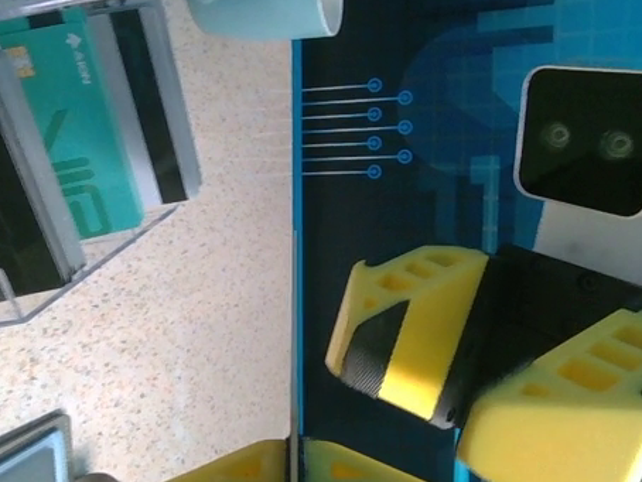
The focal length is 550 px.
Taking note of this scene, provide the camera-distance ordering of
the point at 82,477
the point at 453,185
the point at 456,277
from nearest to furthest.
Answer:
the point at 456,277
the point at 82,477
the point at 453,185

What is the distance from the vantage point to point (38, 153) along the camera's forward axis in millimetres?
192

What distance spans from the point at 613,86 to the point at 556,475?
4.27 inches

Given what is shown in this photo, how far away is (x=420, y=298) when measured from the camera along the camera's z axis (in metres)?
0.155

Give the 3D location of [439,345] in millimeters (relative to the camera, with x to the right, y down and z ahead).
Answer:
(36, 32, 170)

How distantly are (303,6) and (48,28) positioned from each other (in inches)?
8.92

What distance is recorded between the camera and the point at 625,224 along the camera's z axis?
17.6 cm

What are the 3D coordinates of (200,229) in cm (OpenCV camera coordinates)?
(-9.8, -0.9, 44.1)

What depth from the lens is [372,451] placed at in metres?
0.734

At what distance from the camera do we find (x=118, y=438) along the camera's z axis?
1.082 feet

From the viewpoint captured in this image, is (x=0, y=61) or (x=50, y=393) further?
(x=50, y=393)

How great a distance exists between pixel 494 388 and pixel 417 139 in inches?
24.54

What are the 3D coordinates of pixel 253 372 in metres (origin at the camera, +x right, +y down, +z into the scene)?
(-0.069, 0.134, 0.554)

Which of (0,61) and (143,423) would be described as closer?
(0,61)

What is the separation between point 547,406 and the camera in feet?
0.360

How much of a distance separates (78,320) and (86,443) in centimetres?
7.2

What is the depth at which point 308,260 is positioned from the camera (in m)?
0.748

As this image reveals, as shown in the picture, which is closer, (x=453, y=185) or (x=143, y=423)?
(x=143, y=423)

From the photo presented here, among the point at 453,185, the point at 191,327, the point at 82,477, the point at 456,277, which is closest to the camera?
the point at 456,277

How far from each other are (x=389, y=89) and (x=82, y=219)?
552 mm

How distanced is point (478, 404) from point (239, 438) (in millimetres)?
453

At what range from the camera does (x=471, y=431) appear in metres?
0.111

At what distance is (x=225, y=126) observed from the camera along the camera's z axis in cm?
48.8
